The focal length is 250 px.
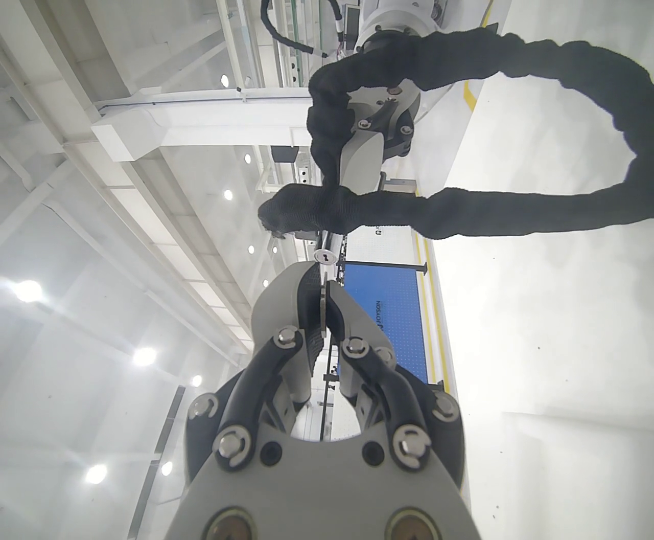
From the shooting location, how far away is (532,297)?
318mm

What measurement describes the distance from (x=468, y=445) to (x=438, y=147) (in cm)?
337.8

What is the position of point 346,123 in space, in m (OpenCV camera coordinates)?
(0.014, -0.097, 0.147)

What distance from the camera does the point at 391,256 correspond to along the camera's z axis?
3251mm

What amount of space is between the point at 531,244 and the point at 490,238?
0.112 metres

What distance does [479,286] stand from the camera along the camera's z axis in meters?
0.459

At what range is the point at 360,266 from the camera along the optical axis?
124.14 inches

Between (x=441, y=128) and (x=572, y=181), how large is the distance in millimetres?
3325

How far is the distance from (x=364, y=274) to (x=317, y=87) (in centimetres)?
300.9

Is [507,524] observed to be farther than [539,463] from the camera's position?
Yes

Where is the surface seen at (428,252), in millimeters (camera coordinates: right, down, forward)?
(1298, -370, 3020)

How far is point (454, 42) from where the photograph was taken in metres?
0.111

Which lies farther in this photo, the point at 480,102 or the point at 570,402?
the point at 480,102

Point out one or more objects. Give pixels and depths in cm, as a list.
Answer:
- key (324, 302): 11.5 cm

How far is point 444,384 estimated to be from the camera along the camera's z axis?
2317 millimetres

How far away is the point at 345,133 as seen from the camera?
15.1 cm

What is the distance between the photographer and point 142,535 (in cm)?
357.5

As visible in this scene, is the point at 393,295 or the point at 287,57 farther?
the point at 287,57
